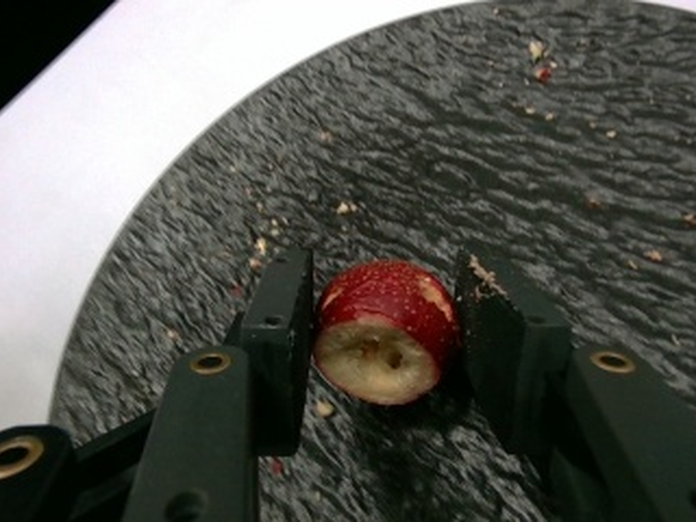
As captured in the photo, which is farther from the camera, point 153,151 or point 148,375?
point 153,151

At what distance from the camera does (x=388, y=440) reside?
0.11 metres

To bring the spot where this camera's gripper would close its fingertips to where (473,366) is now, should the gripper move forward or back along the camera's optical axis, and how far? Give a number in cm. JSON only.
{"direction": "back", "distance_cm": 2.4}

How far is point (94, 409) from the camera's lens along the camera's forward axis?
0.14 m

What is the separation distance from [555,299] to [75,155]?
0.29m

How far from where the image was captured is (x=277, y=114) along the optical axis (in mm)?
180

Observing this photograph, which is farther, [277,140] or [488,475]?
[277,140]

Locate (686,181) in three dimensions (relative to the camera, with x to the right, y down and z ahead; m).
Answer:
(0.076, -0.018, 0.105)

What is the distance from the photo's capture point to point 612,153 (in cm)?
11.8

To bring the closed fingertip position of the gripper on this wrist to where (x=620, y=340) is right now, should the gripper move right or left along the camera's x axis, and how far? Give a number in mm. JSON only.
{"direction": "right", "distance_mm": 47}

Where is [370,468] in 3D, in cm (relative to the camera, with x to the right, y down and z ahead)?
(0.5, 4.7, 10.6)

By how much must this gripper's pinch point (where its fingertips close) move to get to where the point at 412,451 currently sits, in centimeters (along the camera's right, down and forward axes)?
(0.4, 3.6, -0.7)

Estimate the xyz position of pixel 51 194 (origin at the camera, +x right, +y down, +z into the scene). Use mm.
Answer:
(-171, -38, 273)

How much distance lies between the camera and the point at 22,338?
20.8cm

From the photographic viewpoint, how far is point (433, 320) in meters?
0.09

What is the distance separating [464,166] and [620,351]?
84mm

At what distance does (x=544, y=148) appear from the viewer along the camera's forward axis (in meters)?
0.13

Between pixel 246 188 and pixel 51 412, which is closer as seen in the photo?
pixel 51 412

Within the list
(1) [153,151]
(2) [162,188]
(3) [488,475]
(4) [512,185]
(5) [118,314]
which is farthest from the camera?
(1) [153,151]

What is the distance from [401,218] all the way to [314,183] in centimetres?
3.8

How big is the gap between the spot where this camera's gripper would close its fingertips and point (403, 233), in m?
0.03

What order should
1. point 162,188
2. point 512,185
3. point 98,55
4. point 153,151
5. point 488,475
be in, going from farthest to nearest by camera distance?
1. point 98,55
2. point 153,151
3. point 162,188
4. point 512,185
5. point 488,475

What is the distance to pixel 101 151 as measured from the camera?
10.86 inches

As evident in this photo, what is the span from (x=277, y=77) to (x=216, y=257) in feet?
0.25

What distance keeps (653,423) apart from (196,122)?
241 millimetres

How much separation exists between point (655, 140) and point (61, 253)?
0.25 metres

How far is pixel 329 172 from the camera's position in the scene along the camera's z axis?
163mm
